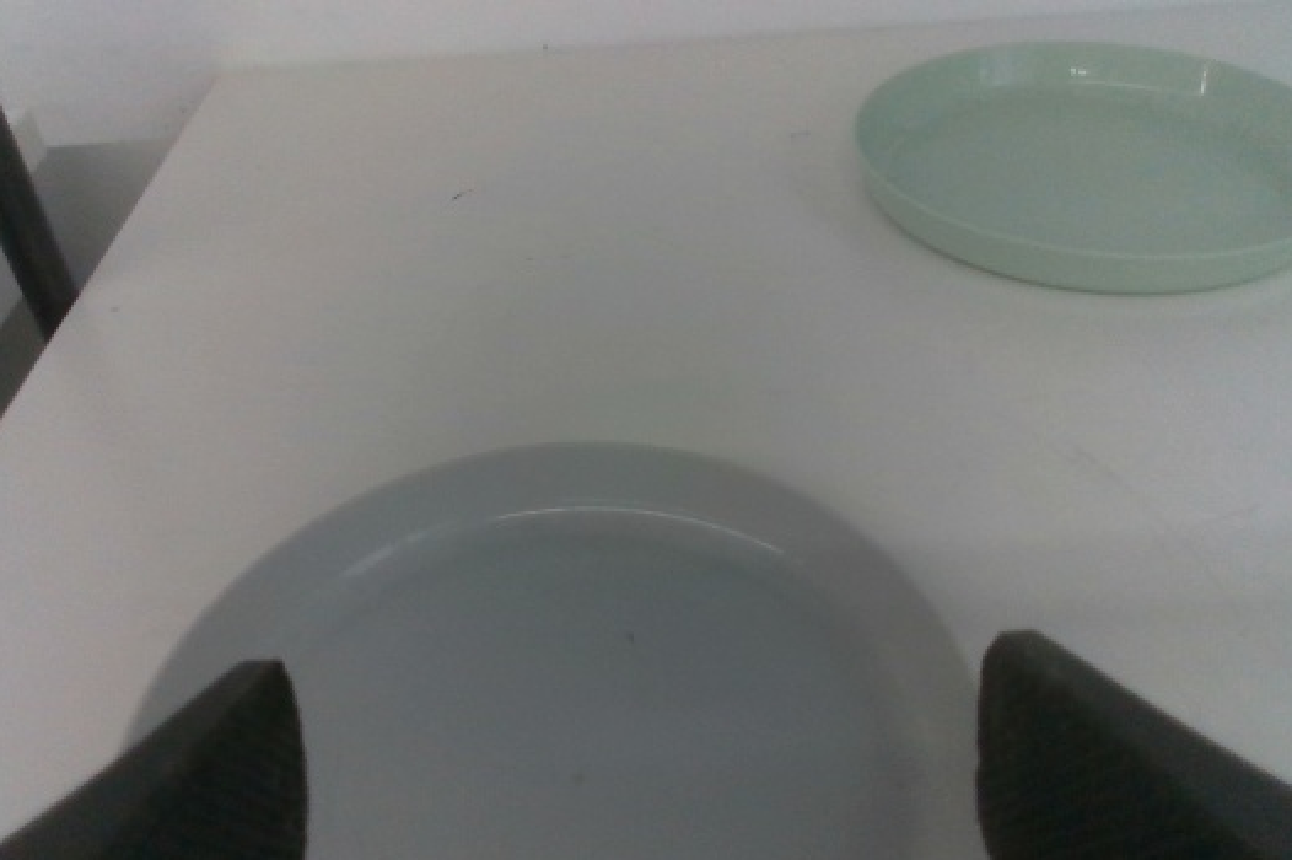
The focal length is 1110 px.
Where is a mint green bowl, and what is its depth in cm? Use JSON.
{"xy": [1106, 160], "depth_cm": 47.3}
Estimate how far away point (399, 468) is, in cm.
33.7
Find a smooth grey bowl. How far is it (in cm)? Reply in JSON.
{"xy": [563, 652], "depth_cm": 27.6}
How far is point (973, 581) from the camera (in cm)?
28.8
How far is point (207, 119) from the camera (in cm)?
57.4
